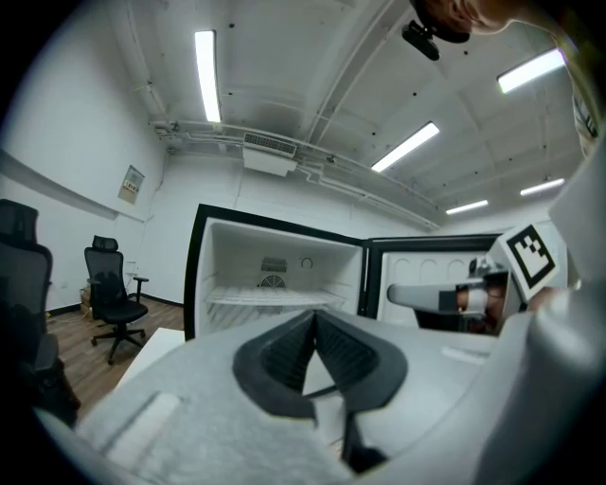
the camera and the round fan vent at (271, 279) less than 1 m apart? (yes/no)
yes

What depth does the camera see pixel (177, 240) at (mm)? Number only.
2124

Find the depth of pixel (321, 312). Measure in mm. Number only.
101

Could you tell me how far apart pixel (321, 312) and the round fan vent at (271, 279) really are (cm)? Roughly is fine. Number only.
38

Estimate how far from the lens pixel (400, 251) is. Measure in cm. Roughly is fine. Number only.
30

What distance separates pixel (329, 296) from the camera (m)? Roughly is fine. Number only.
0.43

